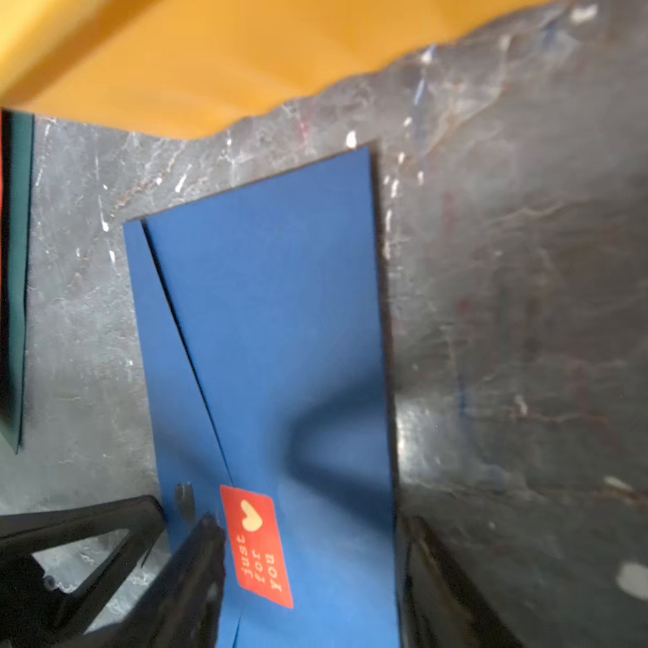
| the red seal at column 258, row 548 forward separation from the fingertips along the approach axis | 2 cm |
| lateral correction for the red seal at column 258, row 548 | left 2 cm |
